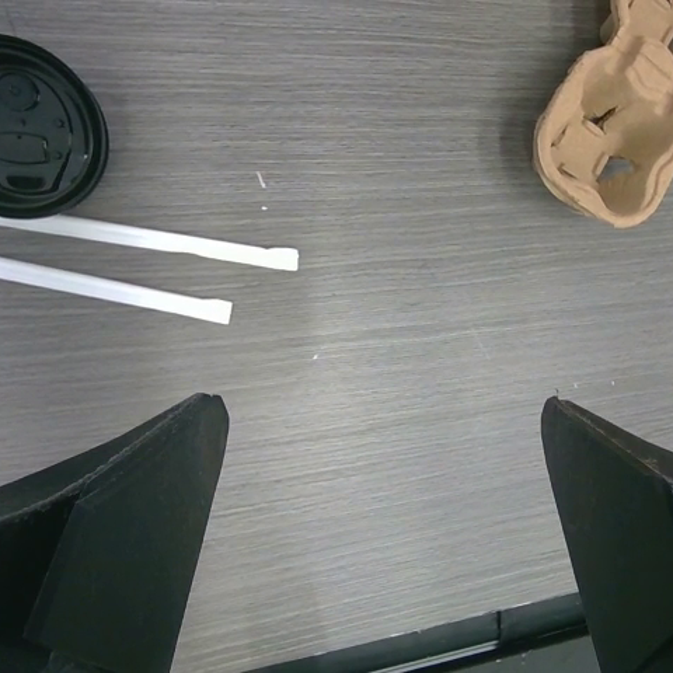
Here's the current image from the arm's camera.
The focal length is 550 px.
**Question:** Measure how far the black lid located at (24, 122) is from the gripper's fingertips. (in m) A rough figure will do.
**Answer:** 0.28m.

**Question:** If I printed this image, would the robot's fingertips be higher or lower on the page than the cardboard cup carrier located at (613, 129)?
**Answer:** Lower.

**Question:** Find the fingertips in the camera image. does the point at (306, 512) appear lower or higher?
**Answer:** Lower.

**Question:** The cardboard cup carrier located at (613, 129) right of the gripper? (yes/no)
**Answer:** Yes.

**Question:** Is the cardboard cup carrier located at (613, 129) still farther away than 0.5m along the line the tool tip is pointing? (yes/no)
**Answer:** No.

